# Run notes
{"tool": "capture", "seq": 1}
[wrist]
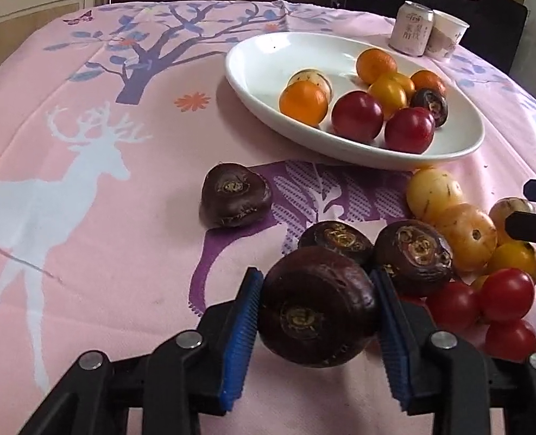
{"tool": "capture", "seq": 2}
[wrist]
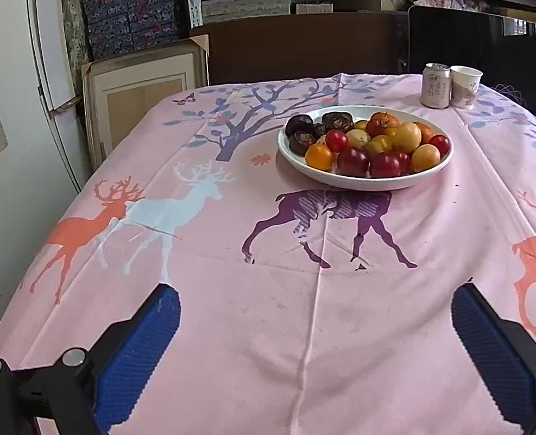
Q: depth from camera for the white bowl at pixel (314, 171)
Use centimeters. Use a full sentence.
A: The distance from the camera to the white bowl at pixel (314, 171) is 39.2 cm.
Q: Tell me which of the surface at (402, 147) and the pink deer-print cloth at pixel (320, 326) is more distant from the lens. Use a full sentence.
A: Of the surface at (402, 147) and the pink deer-print cloth at pixel (320, 326), the camera is farther from the surface at (402, 147).
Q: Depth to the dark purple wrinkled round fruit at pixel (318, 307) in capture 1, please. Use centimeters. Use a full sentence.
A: The camera is separated from the dark purple wrinkled round fruit at pixel (318, 307) in capture 1 by 9.7 cm.
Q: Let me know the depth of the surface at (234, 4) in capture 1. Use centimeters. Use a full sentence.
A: The distance between the camera and the surface at (234, 4) in capture 1 comes out to 52.5 cm.
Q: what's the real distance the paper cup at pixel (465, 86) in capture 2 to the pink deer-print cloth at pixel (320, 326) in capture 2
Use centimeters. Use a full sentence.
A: The distance of the paper cup at pixel (465, 86) in capture 2 from the pink deer-print cloth at pixel (320, 326) in capture 2 is about 60.1 cm.
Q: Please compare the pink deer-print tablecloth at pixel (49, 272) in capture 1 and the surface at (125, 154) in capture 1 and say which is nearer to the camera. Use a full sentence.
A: Measured from the camera, the closer of the pink deer-print tablecloth at pixel (49, 272) in capture 1 and the surface at (125, 154) in capture 1 is the pink deer-print tablecloth at pixel (49, 272) in capture 1.
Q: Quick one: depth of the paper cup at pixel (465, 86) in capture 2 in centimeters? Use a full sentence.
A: The camera sees the paper cup at pixel (465, 86) in capture 2 at a depth of 57.1 cm.
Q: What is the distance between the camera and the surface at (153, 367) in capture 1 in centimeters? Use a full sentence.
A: The z-distance from the camera to the surface at (153, 367) in capture 1 is 6.9 cm.
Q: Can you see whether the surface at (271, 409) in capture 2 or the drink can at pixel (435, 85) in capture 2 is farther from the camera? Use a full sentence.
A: Of the surface at (271, 409) in capture 2 and the drink can at pixel (435, 85) in capture 2, the one with the larger depth is the drink can at pixel (435, 85) in capture 2.
